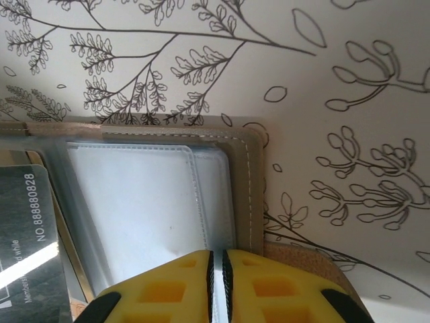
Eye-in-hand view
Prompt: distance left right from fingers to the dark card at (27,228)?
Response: 7.2 cm left

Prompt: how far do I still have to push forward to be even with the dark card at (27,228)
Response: 0.8 cm

